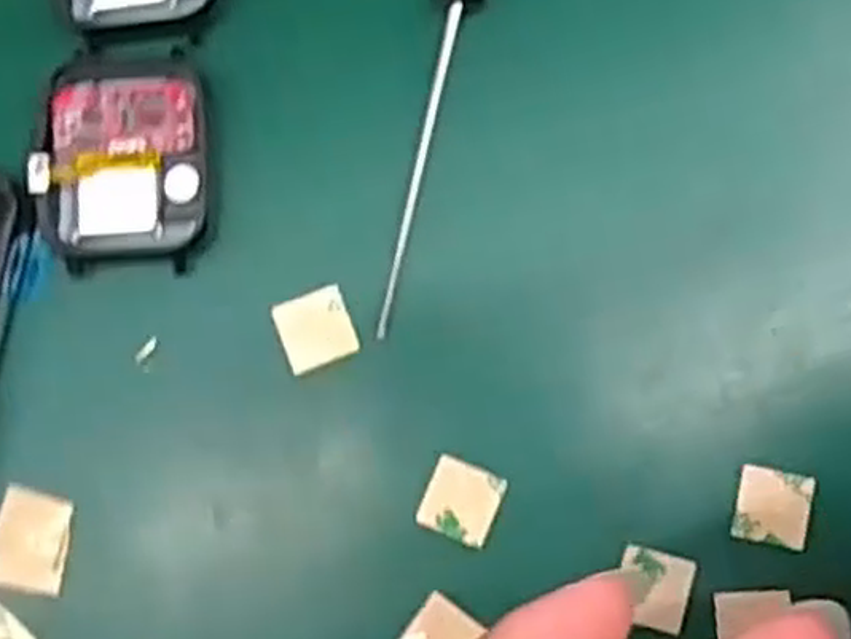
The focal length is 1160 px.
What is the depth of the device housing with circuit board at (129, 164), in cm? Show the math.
Edges: (79, 55), (77, 273)
Physical size ≈ 4.7 cm
Apparent size = √((79 − 77)² + (273 − 55)²) = 218 px
Depth = focal length × physical size / apparent size = 1160 × 4.7 / 218 = 25.0 cm
